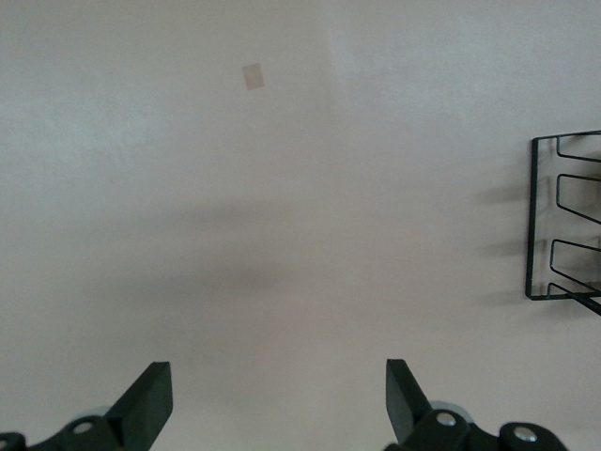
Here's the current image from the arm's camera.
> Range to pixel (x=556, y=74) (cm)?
approx. 45.2 centimetres
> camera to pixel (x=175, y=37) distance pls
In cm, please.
approx. 46.9 centimetres
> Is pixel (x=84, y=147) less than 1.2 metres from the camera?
yes
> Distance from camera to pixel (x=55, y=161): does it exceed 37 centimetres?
yes
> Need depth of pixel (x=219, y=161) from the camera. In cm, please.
approx. 50.5 centimetres
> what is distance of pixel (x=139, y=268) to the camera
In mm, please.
approx. 553 millimetres
